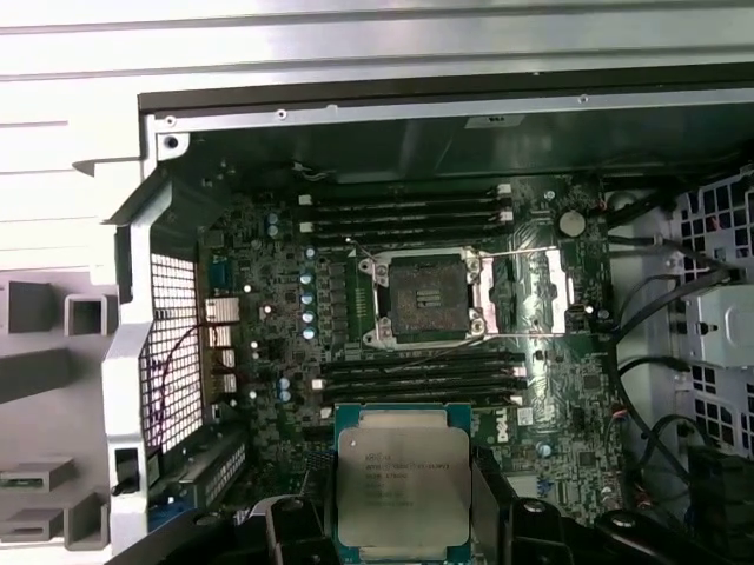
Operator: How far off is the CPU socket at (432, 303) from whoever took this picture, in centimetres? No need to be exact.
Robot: ~36 centimetres
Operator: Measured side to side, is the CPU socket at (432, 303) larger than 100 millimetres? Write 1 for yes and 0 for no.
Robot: 0
